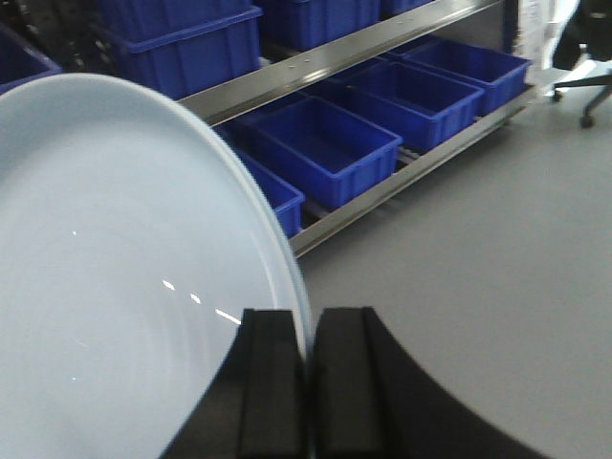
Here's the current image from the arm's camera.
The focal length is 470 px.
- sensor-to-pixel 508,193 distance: 2.0 m.
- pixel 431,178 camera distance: 2.2 m.
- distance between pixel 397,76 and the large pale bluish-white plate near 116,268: 2.2 m.
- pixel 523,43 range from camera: 2.3 m.
